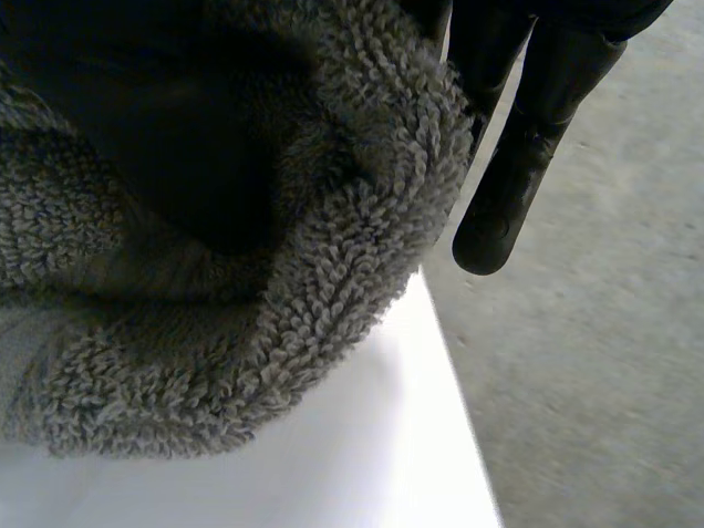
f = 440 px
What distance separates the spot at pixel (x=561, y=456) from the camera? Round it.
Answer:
0.62 m
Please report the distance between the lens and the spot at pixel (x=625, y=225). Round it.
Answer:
0.50 m
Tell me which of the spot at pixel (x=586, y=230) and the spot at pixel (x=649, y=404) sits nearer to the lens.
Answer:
The spot at pixel (x=586, y=230)
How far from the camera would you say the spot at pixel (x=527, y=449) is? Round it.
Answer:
0.62 m
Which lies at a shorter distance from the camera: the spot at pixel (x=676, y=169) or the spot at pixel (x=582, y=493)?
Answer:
The spot at pixel (x=676, y=169)
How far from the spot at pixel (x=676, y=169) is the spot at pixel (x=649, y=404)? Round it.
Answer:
0.32 m
